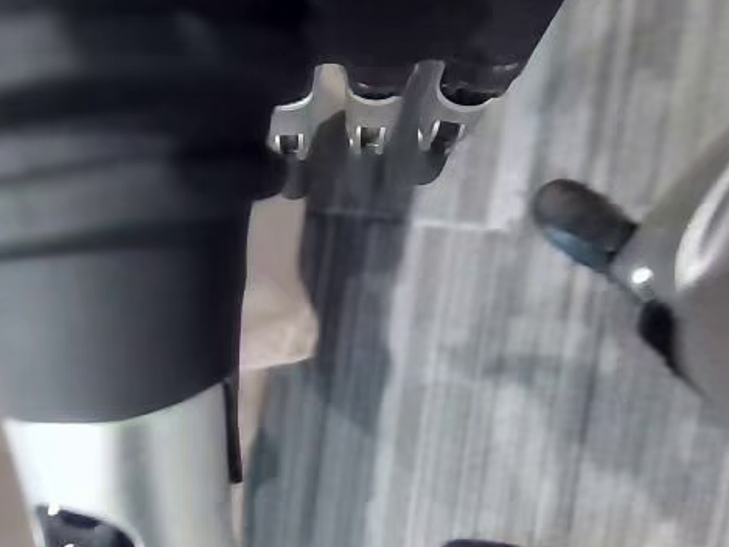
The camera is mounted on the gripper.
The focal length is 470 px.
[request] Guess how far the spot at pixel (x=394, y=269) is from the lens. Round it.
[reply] 26 inches
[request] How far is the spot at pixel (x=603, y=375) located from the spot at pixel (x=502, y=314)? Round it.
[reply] 5 inches
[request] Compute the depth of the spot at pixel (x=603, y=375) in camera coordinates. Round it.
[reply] 23 inches
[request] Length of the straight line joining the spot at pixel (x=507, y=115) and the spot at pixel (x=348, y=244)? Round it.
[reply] 10 inches
